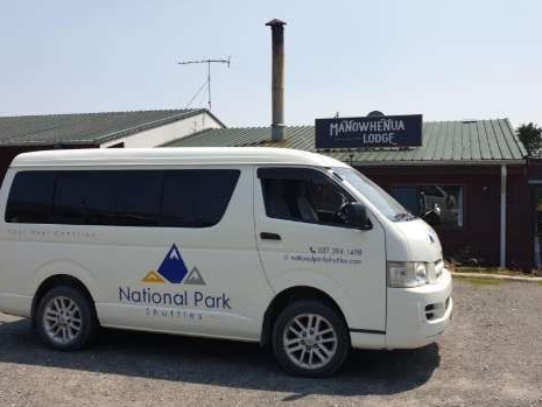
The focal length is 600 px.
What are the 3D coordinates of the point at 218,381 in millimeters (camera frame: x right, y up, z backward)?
(-492, -1677, -5694)

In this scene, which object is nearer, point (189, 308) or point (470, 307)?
point (189, 308)

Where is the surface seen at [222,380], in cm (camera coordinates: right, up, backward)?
(-46, -168, -573)

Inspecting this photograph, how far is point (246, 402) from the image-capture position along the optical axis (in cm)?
511

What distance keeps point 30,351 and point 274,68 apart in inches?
638

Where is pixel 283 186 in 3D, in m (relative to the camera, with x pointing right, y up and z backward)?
(0.13, 0.18, -6.01)

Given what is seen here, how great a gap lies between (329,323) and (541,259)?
12.2 metres

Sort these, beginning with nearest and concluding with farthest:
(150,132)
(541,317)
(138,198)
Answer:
(138,198) → (541,317) → (150,132)

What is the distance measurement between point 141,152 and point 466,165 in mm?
11256

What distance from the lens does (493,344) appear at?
22.7 feet

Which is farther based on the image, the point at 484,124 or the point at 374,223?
the point at 484,124

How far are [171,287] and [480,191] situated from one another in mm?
11787

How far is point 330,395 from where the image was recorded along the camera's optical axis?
17.2 feet

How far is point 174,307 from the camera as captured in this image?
20.7ft

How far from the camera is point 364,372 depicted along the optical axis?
5.90 meters

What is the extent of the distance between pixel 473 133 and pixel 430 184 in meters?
3.34

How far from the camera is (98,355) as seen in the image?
6653mm

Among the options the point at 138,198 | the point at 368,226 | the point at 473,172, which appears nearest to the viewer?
the point at 368,226

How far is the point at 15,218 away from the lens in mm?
7104

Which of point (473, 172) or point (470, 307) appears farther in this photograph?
point (473, 172)

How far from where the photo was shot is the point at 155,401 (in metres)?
5.18

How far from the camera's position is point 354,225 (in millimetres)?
5564

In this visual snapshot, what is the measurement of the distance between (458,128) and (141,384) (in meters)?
16.3
